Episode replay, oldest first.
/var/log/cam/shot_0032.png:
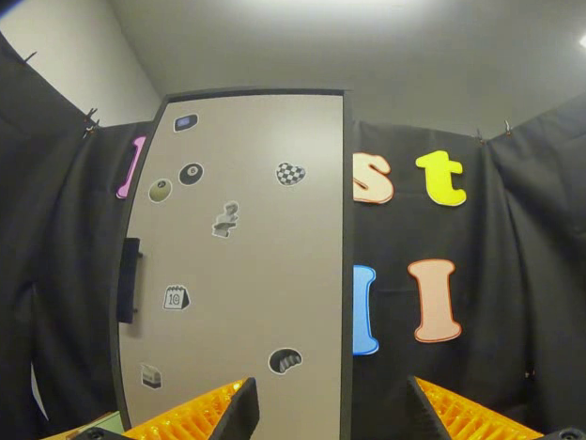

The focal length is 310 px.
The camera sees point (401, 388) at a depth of 83 centimeters.
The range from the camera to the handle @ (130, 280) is 40 centimeters.
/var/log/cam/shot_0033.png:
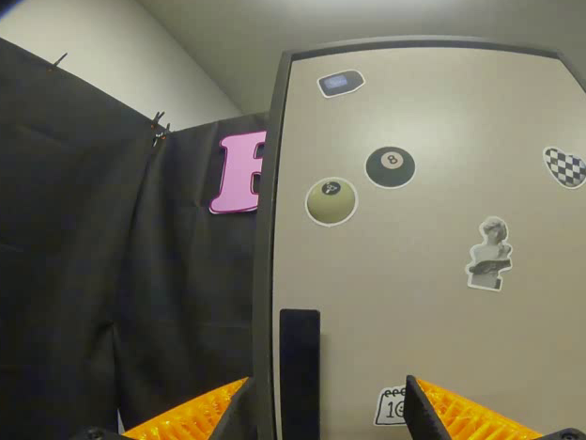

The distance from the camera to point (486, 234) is 20 centimeters.
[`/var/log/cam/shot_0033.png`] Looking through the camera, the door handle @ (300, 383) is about 18 centimeters away.
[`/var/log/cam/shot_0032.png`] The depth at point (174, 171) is 50 centimeters.
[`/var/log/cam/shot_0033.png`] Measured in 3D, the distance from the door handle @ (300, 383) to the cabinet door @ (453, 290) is 14 centimeters.
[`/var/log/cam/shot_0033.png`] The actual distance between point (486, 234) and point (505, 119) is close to 14 centimeters.
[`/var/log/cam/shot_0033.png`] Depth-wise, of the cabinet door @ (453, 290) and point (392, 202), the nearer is the cabinet door @ (453, 290).
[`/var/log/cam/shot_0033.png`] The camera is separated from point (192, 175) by 102 centimeters.
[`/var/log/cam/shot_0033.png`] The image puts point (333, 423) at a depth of 19 centimeters.
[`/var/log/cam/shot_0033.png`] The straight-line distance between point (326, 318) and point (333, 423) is 10 centimeters.
